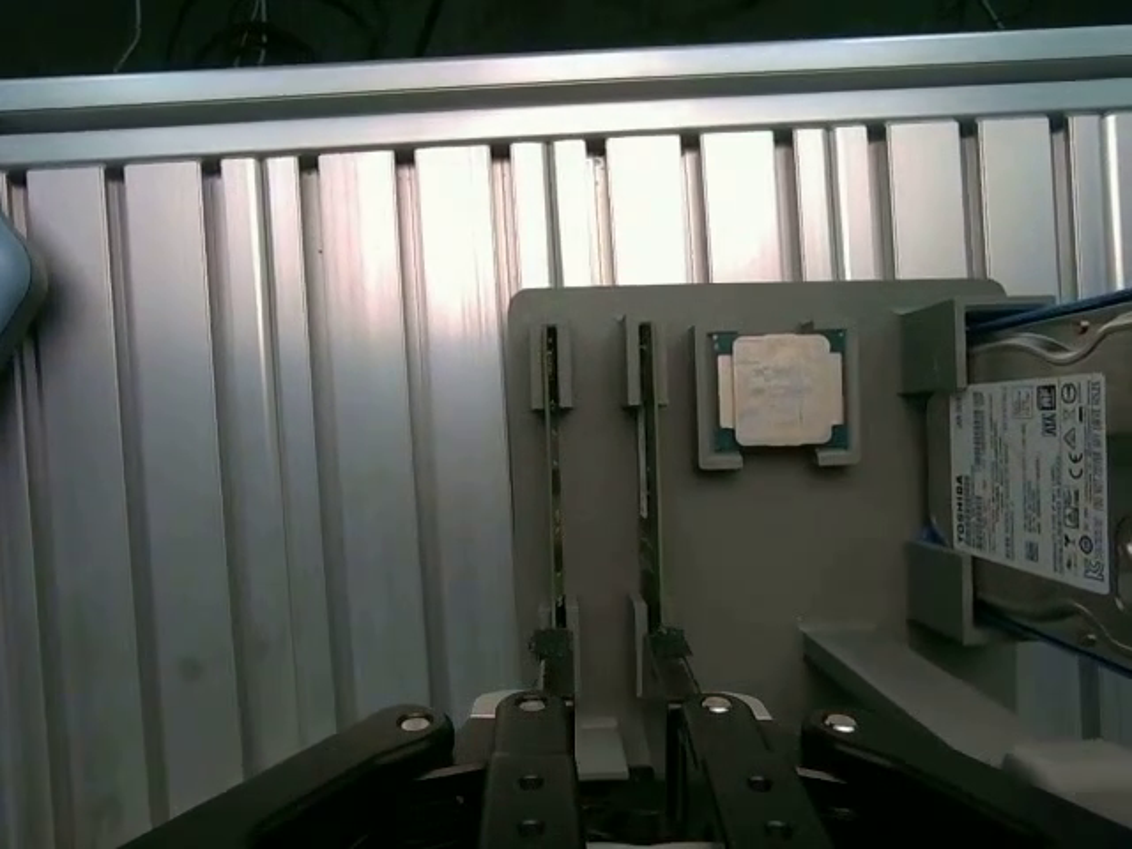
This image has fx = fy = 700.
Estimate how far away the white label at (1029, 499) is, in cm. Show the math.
Real size ≈ 6.1 cm
Edges: (1026, 381), (1031, 572)
Size in pixels = √((1031 − 1026)² + (572 − 381)²) = 191 px
Distance = focal length × real size ÷ size in pixels = 700 × 6.1 ÷ 191 = 22.4 cm
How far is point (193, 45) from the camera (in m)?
1.10
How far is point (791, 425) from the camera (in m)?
0.27
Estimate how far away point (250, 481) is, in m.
0.29
